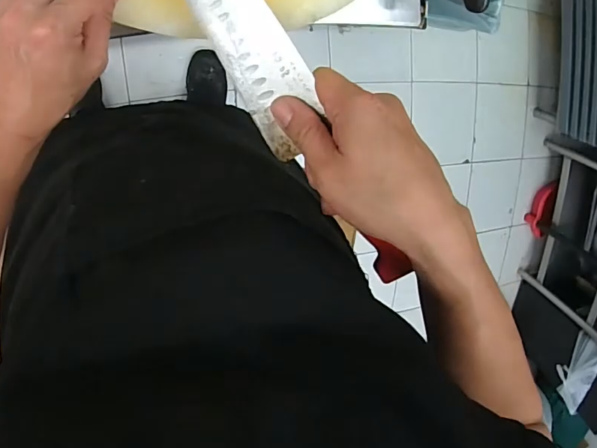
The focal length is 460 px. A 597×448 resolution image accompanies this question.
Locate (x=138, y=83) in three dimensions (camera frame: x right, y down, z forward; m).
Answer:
(-0.393, -0.365, 1.092)

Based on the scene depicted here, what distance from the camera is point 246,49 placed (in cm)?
29.0

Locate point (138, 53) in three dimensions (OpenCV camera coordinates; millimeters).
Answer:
(-389, -444, 1077)

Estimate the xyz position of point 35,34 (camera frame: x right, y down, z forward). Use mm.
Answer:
(-146, -115, 222)

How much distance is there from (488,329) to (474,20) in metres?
0.68

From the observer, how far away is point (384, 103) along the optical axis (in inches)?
10.92

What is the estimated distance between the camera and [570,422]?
5.509ft

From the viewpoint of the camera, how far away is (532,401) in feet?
1.05

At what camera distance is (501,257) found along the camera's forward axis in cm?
178.8

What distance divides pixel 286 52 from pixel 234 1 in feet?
0.15

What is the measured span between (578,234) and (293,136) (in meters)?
1.81

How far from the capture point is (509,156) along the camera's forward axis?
1.60m

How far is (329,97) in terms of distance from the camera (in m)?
0.29

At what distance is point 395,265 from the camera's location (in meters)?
0.34

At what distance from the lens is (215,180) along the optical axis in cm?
31.2
